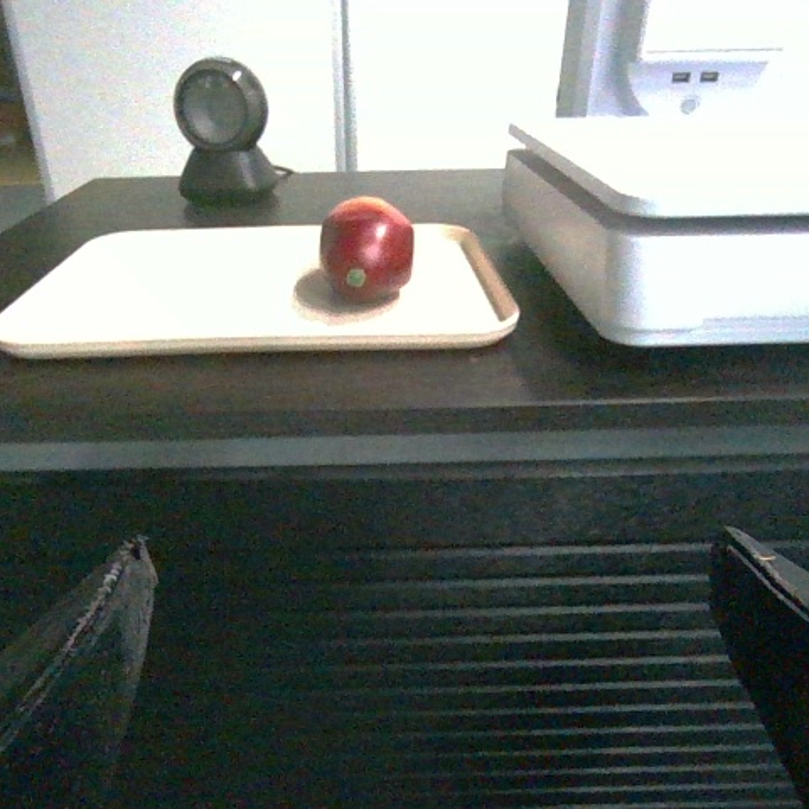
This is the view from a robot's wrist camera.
Query: need width of the mango at [366, 250]
(A) 33mm
(B) 57mm
Result: B
Query: Measure the straight-line distance from the mango at [366, 250] to the scanner at [225, 125].
(A) 529mm
(B) 755mm
(C) 370mm
(D) 259mm
Result: C
Query: Between the mango at [366, 250] and the scale at [705, 253], which is at greater depth?
(A) the scale
(B) the mango
Result: B
